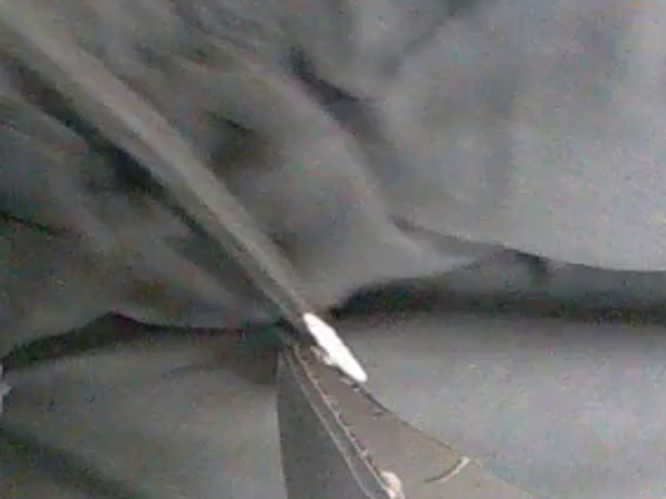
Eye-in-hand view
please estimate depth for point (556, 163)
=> That's 16.5 cm.
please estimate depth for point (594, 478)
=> That's 19.0 cm.
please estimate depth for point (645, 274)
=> That's 18.4 cm.
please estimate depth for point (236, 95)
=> That's 14.3 cm.
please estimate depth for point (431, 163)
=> That's 15.8 cm.
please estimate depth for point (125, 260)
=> That's 14.5 cm.
